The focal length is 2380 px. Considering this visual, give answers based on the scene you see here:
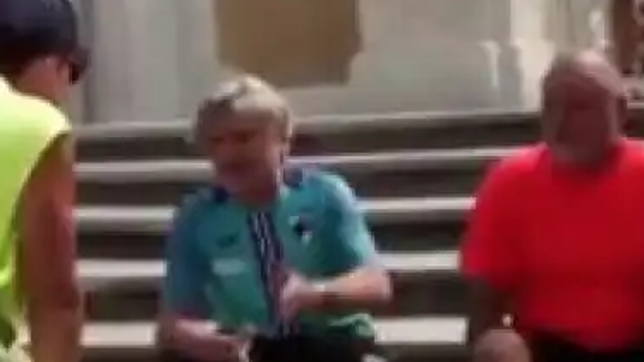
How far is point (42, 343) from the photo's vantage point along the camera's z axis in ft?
10.7

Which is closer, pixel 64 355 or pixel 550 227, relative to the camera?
pixel 64 355

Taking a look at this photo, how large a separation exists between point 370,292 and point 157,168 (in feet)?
8.50

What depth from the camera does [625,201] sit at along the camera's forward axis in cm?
478

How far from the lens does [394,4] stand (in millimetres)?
8933

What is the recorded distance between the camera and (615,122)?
188 inches

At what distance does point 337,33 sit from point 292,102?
1.12ft

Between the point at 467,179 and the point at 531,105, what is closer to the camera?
the point at 467,179

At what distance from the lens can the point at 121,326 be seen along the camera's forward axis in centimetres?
612

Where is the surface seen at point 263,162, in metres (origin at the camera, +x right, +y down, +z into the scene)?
(-0.12, -0.04, 4.85)

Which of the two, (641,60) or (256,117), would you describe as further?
(641,60)

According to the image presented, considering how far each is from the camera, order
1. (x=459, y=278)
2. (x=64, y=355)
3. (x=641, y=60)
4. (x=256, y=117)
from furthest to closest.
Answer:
(x=641, y=60)
(x=459, y=278)
(x=256, y=117)
(x=64, y=355)

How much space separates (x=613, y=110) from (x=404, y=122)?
2.75m

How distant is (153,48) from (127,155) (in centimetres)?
194

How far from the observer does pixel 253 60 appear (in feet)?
31.4

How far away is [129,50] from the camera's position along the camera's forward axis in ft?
31.8

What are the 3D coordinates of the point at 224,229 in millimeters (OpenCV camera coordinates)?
(-203, 99, 4921)

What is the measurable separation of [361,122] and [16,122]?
14.4 ft

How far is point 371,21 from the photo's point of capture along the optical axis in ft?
29.5

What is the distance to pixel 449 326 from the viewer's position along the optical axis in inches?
228

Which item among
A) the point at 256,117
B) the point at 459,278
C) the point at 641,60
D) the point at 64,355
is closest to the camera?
the point at 64,355

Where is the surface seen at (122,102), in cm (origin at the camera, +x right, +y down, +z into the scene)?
(-82, -32, 975)

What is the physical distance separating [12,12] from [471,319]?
1.74 metres
